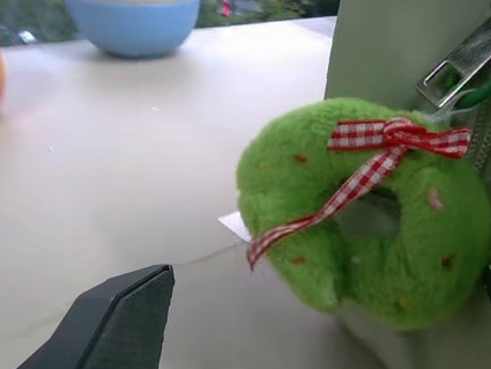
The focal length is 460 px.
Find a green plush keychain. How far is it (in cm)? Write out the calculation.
Location: (334, 152)
Endpoints: (344, 300), (387, 108)
Size in the image = sqrt((387 - 344)^2 + (300 - 108)^2) = 197 px
Physical size: about 5.0 cm
Distance from the camera = focal length * physical size / size in the image = 460 * 5.0 / 197 = 11.7 cm
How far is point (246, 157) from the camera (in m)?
0.127
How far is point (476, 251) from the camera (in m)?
0.100
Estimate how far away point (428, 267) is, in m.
0.101
